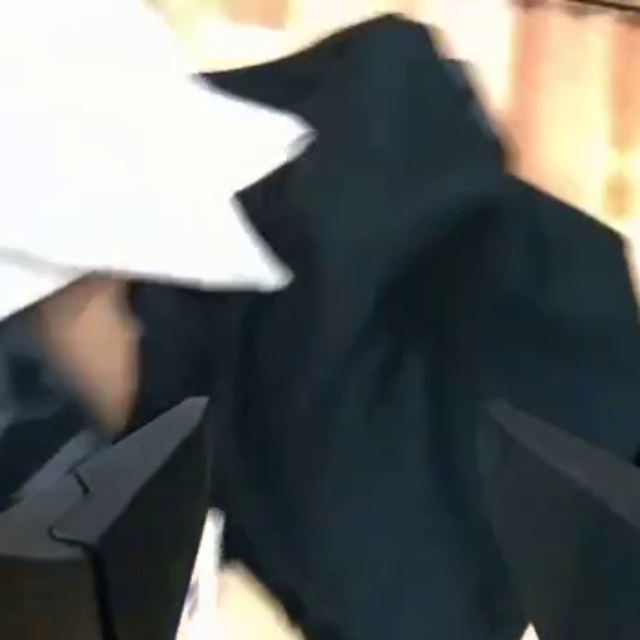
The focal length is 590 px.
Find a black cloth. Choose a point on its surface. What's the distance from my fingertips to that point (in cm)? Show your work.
Where the fingertips would meet: pixel (344, 436), depth: about 11.0 cm
Black cloth: pixel (454, 307), depth: about 23.0 cm
Ahead = object depth - fingertip depth = 23.0 - 11.0 = 12.0 cm
Right of the fingertips: about 5.4 cm
Down from the fingertips: about -2.9 cm
Total distance = sqrt(ahead^2 + right^2 + down^2) = sqrt(12.0^2 + 5.4^2 + (-2.9)^2) = 13.5 cm
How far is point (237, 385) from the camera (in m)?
0.210
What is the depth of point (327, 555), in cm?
21.0
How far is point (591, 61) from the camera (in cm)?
25.2
